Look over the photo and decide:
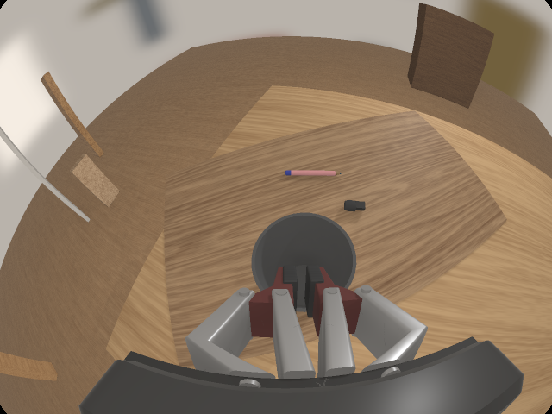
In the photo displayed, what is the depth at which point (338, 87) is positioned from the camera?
1.922 metres

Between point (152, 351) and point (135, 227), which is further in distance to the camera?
point (135, 227)

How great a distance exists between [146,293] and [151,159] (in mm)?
1723

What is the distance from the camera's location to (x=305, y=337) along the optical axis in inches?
8.89

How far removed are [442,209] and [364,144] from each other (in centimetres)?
19.9

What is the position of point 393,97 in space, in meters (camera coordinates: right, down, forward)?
(1.226, -1.136, 1.761)

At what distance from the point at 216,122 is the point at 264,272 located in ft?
6.125

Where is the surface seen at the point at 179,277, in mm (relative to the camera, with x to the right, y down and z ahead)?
(-146, 107, 287)

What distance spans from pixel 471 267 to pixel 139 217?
1678 mm

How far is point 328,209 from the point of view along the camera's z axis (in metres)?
0.321

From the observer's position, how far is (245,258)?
294 millimetres

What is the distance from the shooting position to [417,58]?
5.127 ft

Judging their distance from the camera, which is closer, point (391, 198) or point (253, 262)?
point (253, 262)

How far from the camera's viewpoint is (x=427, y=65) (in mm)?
1572

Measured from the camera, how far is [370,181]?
34.0cm

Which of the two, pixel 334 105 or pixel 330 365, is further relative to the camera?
pixel 334 105

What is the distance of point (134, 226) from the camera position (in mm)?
1260
